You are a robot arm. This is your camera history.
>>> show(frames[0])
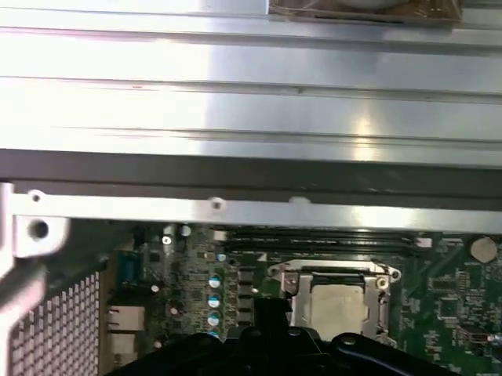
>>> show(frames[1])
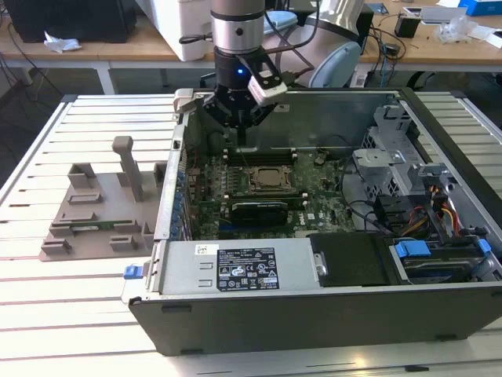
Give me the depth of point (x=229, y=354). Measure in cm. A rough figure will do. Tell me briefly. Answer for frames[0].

10 cm from the camera.

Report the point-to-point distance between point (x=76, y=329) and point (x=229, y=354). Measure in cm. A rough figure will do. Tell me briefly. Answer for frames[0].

Somewhere around 12 cm.

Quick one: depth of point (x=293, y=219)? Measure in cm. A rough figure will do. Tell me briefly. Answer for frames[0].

9 cm.

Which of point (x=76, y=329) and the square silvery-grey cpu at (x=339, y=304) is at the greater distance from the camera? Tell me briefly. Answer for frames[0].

Farther: the square silvery-grey cpu at (x=339, y=304)

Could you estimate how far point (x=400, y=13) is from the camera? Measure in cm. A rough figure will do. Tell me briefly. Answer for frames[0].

The depth is 25 cm.

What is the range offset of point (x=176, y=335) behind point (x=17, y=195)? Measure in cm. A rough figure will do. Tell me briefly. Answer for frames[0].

15 cm farther.

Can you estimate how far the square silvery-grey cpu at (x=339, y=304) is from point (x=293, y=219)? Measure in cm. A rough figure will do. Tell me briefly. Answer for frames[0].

It's about 17 cm.

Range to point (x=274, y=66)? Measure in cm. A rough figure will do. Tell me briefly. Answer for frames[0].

Close to 26 cm.

